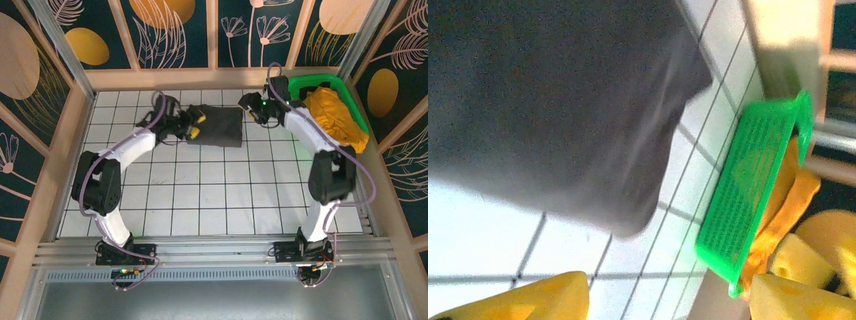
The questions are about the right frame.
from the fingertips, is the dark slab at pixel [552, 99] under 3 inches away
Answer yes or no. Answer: No
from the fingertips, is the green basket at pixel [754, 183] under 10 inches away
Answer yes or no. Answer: No
